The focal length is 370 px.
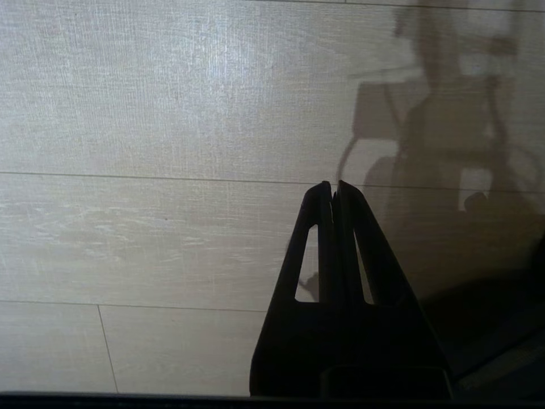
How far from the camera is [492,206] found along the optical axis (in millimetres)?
434

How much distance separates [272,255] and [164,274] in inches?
5.91

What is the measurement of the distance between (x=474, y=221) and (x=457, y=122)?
0.422 feet

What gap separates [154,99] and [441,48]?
1.023 ft

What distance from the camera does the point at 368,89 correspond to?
15.59 inches

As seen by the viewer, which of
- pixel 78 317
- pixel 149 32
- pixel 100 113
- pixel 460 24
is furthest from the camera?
pixel 78 317

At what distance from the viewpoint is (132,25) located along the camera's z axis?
15.49 inches

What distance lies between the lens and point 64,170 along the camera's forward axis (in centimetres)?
46.4

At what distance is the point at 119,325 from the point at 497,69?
0.588m

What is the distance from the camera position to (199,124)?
0.427m

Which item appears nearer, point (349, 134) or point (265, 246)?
point (349, 134)

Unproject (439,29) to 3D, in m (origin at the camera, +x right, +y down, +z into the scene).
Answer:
(0.171, -0.178, 0.367)

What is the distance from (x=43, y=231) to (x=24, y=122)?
0.462 feet

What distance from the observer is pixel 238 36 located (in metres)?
0.388

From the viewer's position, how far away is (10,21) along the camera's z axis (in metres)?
0.404

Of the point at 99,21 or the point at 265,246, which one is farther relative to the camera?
the point at 265,246

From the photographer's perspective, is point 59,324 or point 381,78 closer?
point 381,78

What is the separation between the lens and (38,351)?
1.952 ft

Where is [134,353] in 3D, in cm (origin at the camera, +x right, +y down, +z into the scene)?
(-20.8, 22.6, 57.9)

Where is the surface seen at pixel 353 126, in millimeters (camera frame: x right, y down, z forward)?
(92, -87, 413)

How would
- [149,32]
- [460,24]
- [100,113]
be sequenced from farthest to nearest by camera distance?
[100,113] → [149,32] → [460,24]

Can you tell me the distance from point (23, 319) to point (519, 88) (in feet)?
2.366

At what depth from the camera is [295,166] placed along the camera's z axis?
1.431ft
